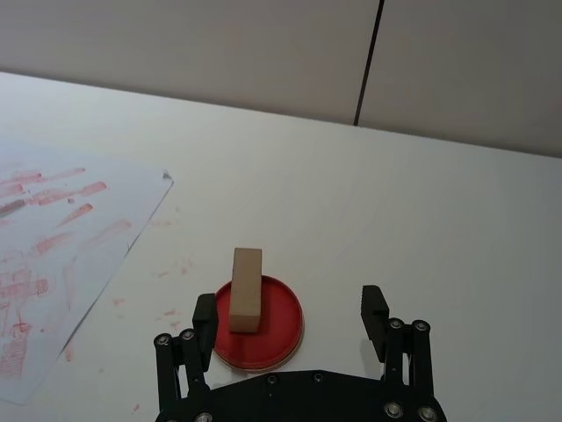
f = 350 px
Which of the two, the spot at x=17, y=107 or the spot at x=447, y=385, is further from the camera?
spot at x=17, y=107
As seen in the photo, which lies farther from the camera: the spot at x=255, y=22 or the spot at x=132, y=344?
spot at x=255, y=22
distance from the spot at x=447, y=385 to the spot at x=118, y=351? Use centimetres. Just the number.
22.9
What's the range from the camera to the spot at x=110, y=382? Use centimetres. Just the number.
22.3
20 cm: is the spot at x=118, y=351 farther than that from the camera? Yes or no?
yes
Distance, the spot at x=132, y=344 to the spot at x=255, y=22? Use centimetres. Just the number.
33.7
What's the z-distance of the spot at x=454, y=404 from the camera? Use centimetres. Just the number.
22.9
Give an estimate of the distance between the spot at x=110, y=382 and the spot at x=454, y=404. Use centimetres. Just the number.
22.8
